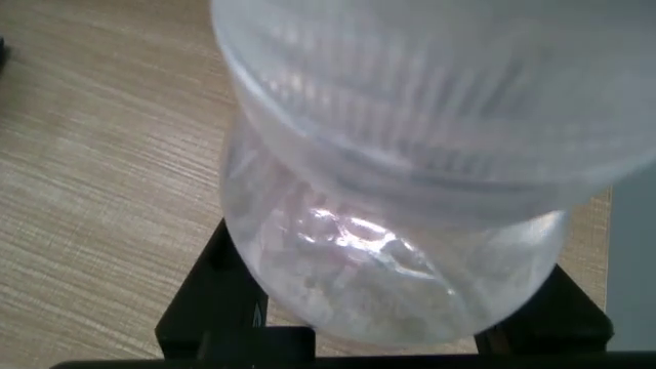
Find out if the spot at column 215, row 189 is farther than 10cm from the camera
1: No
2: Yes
2: Yes
